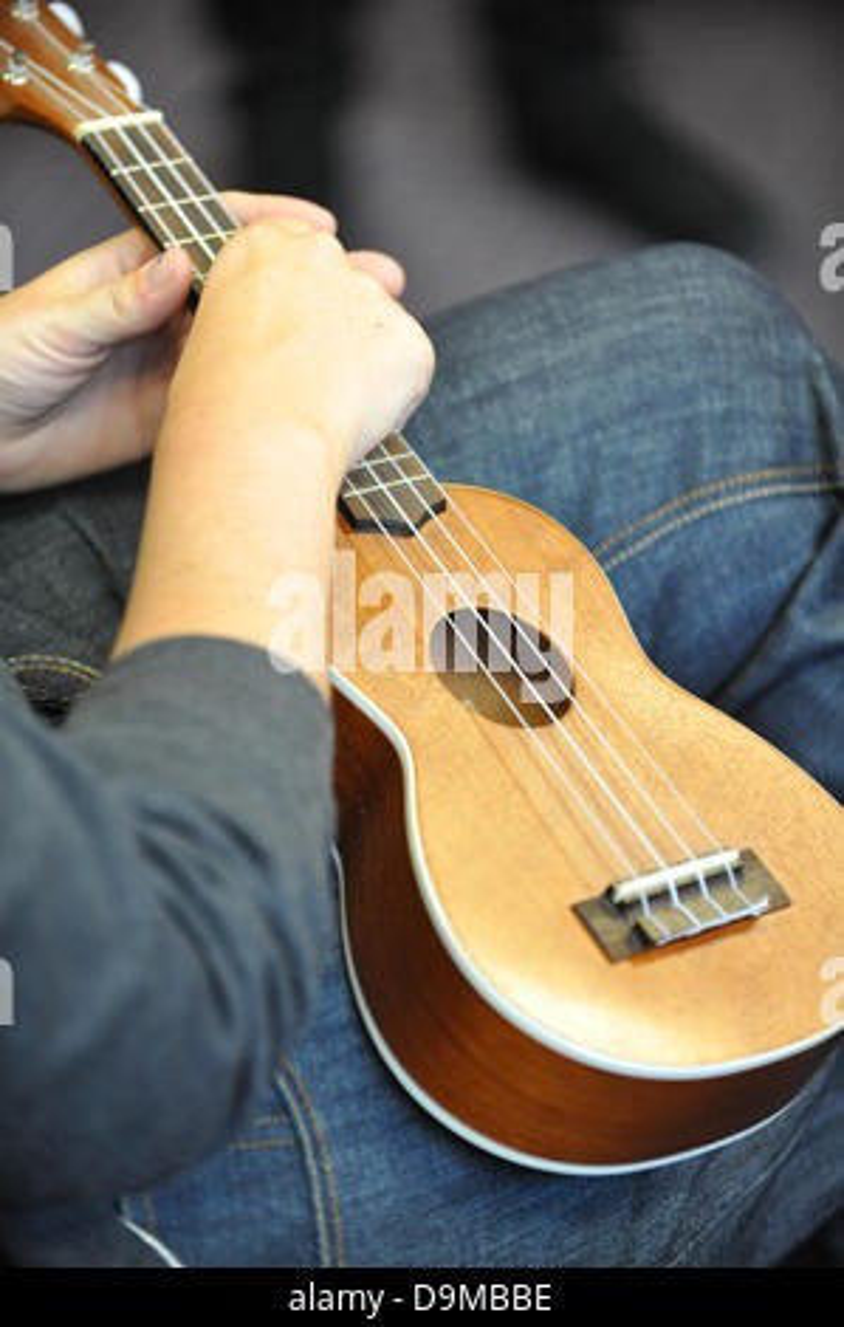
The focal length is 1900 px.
What is the Euclidean distance between the ukulele bridge at [681, 902] and the ukulele neck at [201, 235]? -> 0.319 metres
Which is the more faraway one, the ukulele bridge or the ukulele neck at [201, 235]? -> the ukulele neck
Work out whether pixel [258, 743] or pixel [780, 882] is the more distant one. -> pixel [780, 882]
